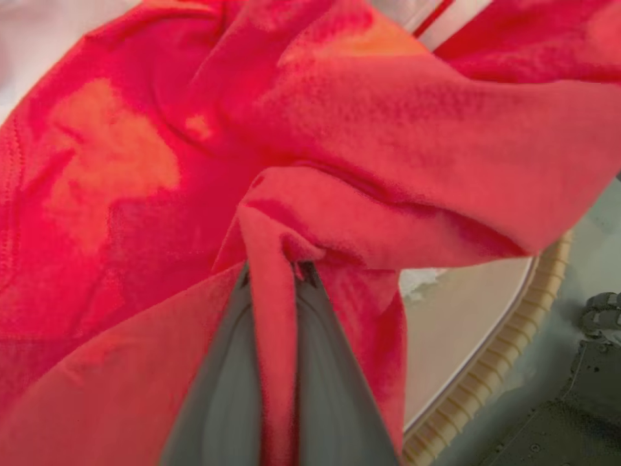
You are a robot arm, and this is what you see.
camera-to-point at column 563, row 382 distance:
38 centimetres
the point at column 567, row 373 camera distance:
39 centimetres
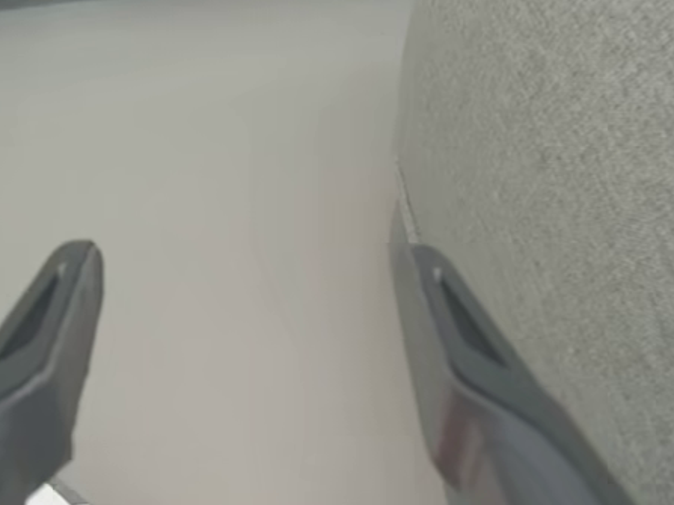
camera-to-point at column 5, row 15 distance:
59 centimetres
the point at column 272, row 171 camera distance:
51 centimetres
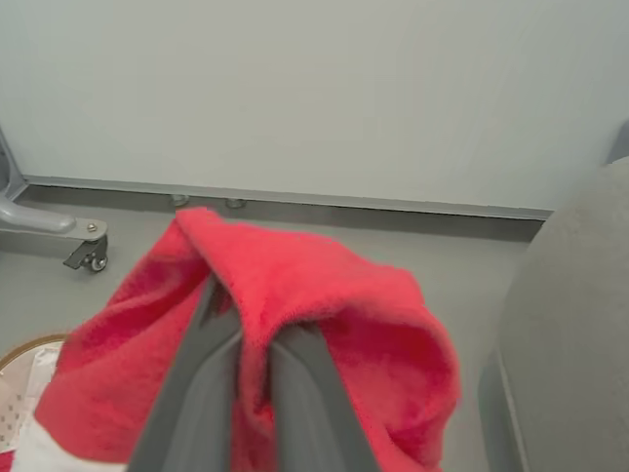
camera-to-point at column 143, row 83 distance:
66 centimetres
the point at column 230, row 207 camera distance:
87 centimetres
